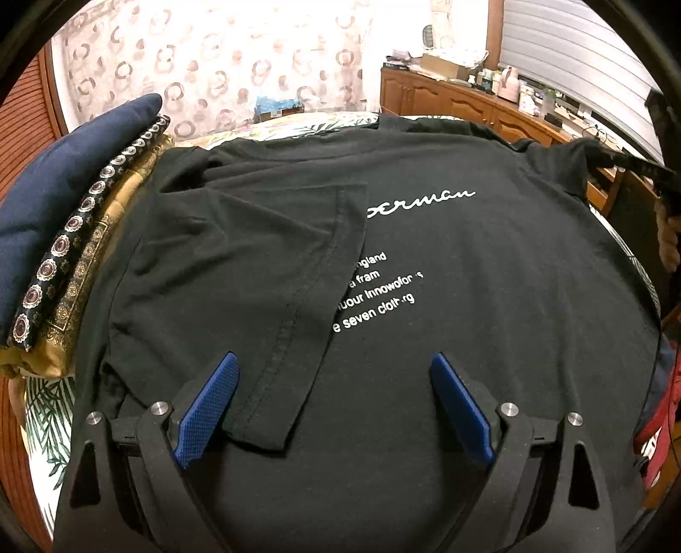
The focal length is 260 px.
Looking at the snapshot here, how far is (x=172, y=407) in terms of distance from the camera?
0.07 m

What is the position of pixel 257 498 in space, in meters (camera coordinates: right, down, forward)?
(-0.030, 0.083, 0.076)

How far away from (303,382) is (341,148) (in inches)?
9.01

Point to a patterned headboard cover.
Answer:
(221, 68)

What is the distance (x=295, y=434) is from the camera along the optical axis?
0.10 m

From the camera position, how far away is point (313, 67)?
1349 mm

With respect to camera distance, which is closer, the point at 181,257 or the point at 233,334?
the point at 233,334

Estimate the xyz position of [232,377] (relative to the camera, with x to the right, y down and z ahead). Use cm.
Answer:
(-4.3, 3.8, 10.1)

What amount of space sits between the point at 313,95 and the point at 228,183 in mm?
1834

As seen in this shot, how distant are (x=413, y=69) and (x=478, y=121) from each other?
0.65 meters

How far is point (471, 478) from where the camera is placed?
0.255 feet

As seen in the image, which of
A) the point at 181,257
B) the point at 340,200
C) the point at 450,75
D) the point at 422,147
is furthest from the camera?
the point at 450,75

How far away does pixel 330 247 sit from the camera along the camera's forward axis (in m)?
0.16

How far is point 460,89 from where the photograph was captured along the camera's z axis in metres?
1.02

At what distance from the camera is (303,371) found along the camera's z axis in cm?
11.2

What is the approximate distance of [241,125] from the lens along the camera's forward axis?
4.993 feet

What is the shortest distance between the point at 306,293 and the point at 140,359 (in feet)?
0.32

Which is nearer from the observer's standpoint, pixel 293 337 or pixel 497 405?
pixel 497 405

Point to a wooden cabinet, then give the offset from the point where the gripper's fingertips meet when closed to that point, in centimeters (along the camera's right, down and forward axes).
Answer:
(460, 102), offset (71.4, -107.5, 95.2)

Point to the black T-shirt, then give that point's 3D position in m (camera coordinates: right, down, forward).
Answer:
(468, 264), at (0.085, -0.015, 0.149)
